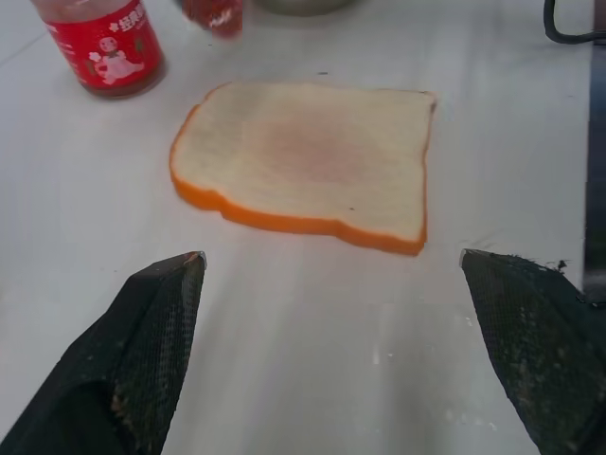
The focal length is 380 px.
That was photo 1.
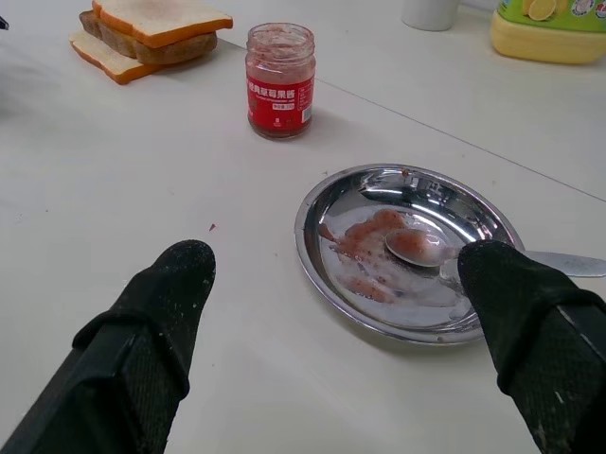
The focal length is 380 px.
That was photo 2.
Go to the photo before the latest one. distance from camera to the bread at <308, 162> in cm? 20.0cm
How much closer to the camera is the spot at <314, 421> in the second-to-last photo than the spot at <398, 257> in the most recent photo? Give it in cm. 11.0cm
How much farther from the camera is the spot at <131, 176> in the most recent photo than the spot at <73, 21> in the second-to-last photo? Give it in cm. 8.7cm
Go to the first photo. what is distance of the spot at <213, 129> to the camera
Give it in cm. 21.2cm
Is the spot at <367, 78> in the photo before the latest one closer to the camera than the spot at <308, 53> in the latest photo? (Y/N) Y
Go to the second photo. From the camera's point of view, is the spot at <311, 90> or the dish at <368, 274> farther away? the spot at <311, 90>
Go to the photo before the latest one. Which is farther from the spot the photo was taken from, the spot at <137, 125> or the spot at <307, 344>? the spot at <137, 125>
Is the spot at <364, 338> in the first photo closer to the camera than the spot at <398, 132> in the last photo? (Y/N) Y
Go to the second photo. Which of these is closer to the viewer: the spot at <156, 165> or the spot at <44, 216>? the spot at <44, 216>
